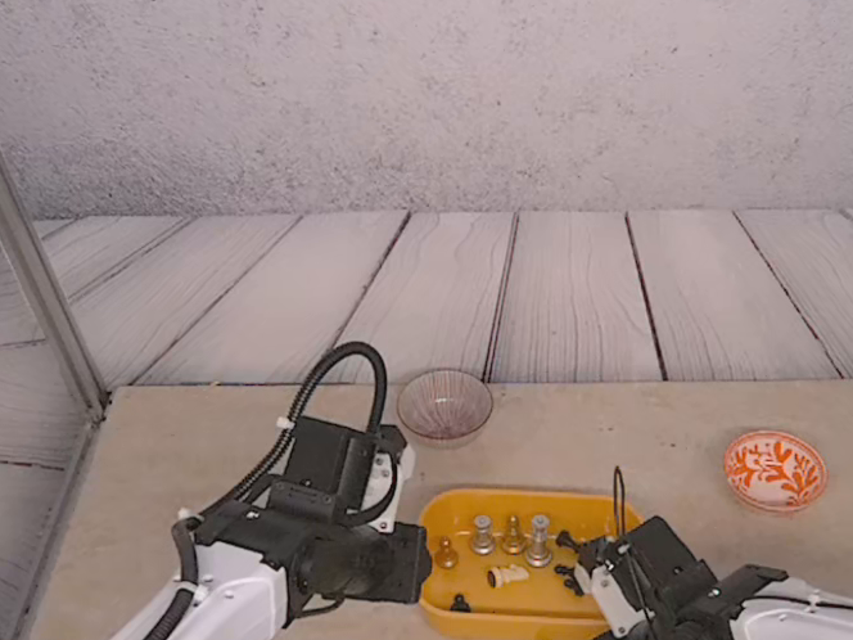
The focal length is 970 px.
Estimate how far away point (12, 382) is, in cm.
109.2
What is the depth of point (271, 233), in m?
1.10
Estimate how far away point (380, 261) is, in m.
1.13
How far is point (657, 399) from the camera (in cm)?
123.8
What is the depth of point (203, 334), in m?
1.21
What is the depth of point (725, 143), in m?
1.02
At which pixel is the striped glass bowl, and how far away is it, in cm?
(439, 405), 118.5 cm
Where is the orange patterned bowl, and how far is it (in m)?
(775, 471), 1.125 m
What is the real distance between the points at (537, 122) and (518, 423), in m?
0.37
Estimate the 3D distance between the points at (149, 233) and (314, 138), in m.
0.23
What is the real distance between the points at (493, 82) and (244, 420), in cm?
51.8
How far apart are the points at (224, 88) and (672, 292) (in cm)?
54.8
